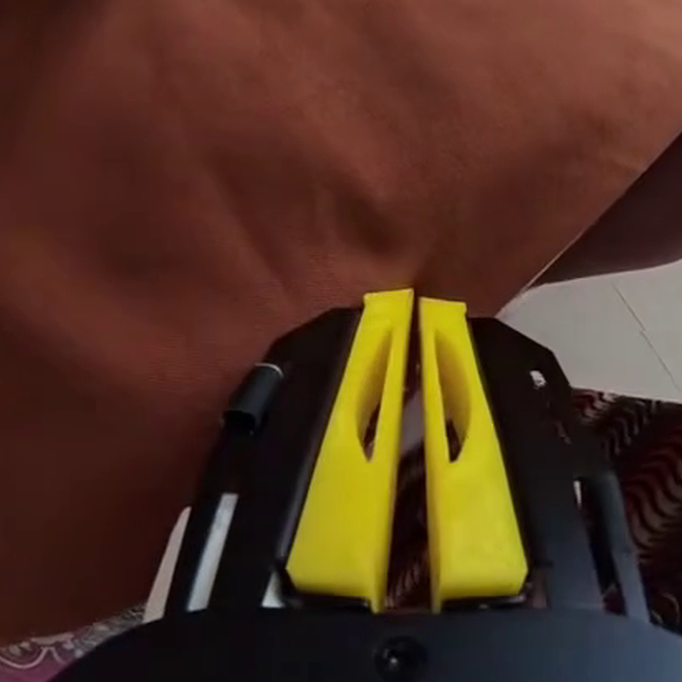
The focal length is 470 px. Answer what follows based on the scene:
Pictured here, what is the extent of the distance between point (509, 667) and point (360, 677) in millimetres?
18

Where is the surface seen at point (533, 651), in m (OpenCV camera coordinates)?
(0.022, 0.039, 0.047)

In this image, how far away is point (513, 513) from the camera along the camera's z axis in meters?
0.07

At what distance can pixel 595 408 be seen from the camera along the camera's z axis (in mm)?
416

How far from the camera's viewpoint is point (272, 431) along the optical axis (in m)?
0.09

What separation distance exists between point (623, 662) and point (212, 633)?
5.2 cm

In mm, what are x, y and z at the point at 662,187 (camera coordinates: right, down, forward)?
(259, -122, 303)

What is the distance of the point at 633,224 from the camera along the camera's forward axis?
35.9 centimetres

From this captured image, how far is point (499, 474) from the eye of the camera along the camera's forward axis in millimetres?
75

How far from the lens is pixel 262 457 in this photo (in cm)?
8.2

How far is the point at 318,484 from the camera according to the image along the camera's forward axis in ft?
0.26

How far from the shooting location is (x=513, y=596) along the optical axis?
0.200ft

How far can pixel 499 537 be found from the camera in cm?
6.6

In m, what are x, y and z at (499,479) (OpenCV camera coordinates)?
(0.026, 0.024, 0.075)
